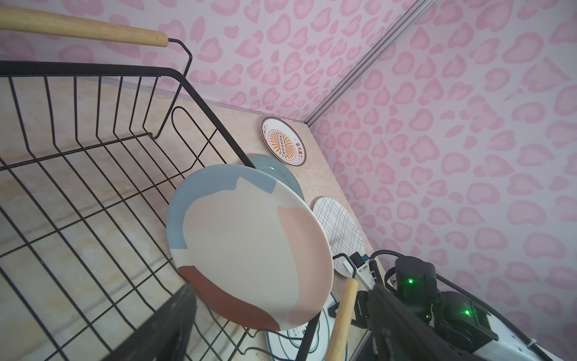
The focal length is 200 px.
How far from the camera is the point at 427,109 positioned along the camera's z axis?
68.8 cm

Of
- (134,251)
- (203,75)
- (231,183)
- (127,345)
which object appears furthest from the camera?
(203,75)

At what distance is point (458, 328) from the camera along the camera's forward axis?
1.179 feet

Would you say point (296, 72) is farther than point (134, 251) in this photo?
Yes

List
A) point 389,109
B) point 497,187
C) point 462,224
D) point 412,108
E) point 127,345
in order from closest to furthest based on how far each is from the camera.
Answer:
point 127,345 < point 497,187 < point 462,224 < point 412,108 < point 389,109

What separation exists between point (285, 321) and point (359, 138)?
0.735m

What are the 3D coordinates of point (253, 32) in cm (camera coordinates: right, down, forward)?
(-6.9, -35.3, 51.3)

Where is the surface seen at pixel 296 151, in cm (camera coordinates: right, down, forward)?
(5.8, -10.1, 75.3)

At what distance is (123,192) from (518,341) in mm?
722

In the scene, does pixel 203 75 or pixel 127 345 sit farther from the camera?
pixel 203 75

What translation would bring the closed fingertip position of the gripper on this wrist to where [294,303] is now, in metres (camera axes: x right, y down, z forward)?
(0.021, 0.110, 0.190)

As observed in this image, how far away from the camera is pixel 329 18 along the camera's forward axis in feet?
1.895

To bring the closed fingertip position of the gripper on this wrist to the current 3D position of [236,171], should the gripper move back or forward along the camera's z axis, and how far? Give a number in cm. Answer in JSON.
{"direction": "forward", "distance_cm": 16.4}

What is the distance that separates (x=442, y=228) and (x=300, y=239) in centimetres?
67.9

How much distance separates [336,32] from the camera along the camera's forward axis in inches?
24.71

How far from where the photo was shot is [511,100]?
1.844 feet

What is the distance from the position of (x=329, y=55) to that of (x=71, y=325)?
836 mm

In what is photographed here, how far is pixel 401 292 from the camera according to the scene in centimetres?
41.1

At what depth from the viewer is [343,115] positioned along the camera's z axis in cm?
88.4

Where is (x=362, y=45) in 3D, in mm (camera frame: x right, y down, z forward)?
(293, -454, 723)

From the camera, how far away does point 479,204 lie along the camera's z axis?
62.0 centimetres

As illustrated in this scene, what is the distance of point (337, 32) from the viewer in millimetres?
629

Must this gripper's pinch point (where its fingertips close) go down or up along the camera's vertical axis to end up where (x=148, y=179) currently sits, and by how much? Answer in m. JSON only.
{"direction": "up", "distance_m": 0.052}

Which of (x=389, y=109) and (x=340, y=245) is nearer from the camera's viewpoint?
(x=340, y=245)

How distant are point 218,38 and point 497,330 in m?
0.786

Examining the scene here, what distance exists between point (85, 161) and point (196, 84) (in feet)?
1.074

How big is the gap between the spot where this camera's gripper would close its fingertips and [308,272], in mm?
192
